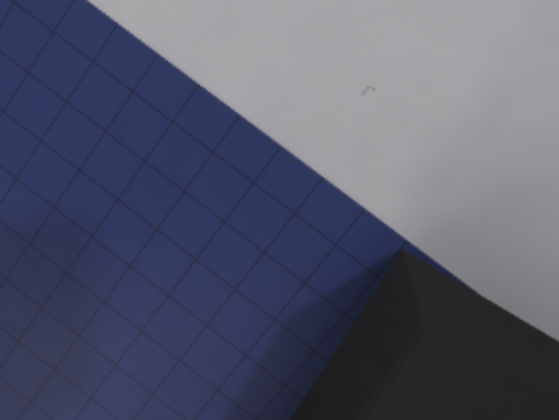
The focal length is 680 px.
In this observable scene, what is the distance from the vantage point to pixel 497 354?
0.282 feet

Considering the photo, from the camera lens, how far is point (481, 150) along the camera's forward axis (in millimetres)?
106

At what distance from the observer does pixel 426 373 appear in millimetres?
82

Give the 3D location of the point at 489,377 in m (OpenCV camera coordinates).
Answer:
(0.024, 0.019, 0.082)

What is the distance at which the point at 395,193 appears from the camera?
0.357ft

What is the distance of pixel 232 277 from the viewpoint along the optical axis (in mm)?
115

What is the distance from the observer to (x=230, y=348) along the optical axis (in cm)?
11.8

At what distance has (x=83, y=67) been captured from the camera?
10.9 cm

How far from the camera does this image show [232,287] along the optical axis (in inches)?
4.53

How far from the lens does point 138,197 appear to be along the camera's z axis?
4.45 inches
